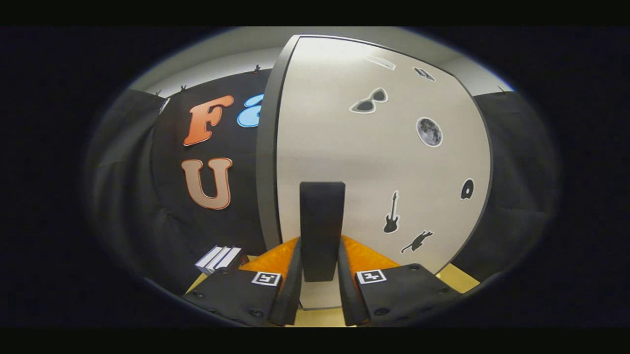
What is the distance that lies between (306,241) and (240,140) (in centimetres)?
64.2

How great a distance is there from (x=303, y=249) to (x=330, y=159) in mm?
95

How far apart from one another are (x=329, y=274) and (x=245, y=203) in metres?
0.59

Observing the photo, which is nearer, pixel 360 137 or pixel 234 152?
pixel 360 137

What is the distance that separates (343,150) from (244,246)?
75.2cm

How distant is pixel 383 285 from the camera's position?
2.38 inches

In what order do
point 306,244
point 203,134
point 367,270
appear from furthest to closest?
point 203,134 → point 306,244 → point 367,270

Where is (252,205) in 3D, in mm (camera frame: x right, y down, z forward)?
(-277, 107, 632)

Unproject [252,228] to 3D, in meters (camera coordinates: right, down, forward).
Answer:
(-0.293, 0.230, 0.651)

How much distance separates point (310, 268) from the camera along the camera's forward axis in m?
0.13

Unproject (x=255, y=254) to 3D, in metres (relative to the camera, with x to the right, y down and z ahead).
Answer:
(-0.321, 0.415, 0.697)

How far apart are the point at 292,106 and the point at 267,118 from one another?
0.089ft

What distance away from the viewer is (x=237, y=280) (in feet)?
0.21

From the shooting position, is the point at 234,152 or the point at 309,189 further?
the point at 234,152

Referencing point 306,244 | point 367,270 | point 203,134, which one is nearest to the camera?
point 367,270

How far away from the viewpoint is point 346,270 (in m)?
0.09

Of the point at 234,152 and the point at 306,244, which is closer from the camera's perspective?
the point at 306,244

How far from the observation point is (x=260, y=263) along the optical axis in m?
0.09

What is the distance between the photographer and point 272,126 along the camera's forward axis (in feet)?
0.43

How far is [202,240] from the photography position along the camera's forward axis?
630 mm

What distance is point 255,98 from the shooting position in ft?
2.08

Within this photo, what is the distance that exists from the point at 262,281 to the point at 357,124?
16.4cm

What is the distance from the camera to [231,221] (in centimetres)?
63.2
